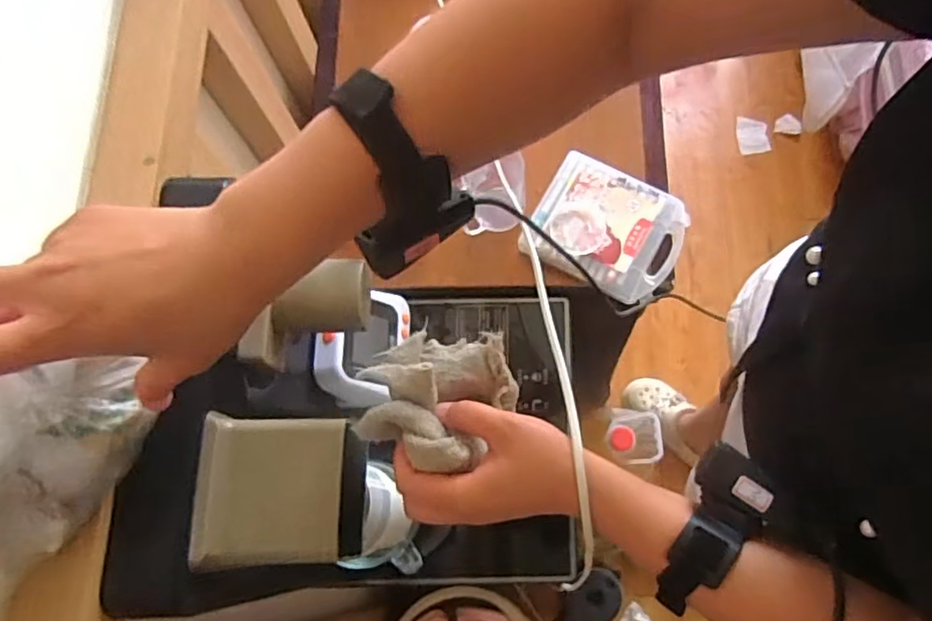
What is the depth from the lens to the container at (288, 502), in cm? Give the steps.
Edge pixels: (194, 490), (365, 490)
True size across the line of sight ≈ 12.2 cm
Apparent size = 365 - 194 = 171 px
Focal length ≈ 620 px
Distance = focal length × true size / apparent size = 620 × 12.2 / 171 = 44.2 cm
